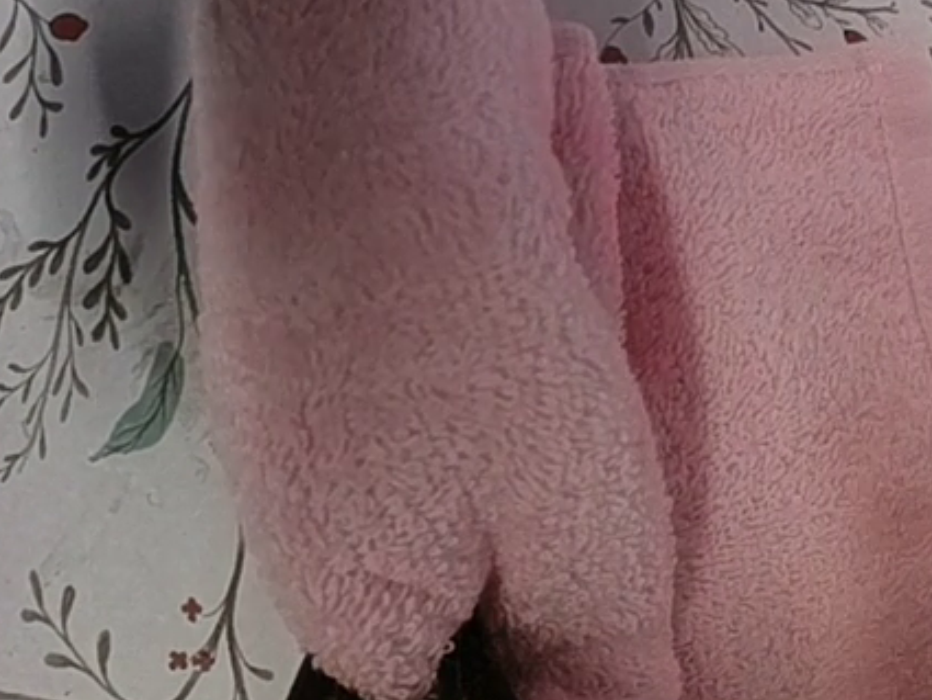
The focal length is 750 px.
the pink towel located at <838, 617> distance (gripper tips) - 70 mm.
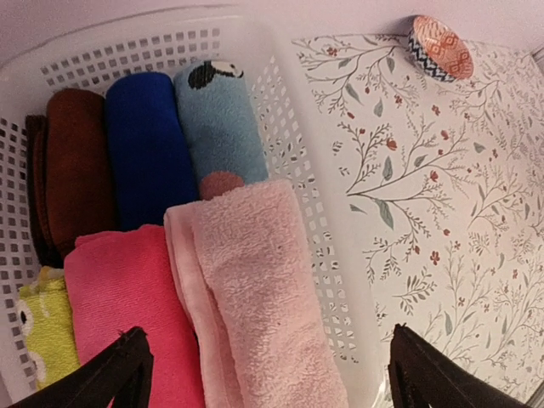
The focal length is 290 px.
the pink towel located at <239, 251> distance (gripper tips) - 63 mm.
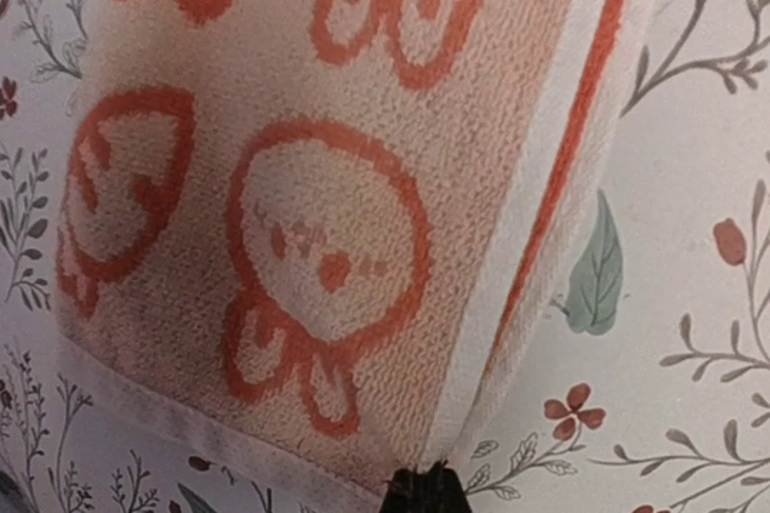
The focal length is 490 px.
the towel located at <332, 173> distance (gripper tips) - 70 mm.
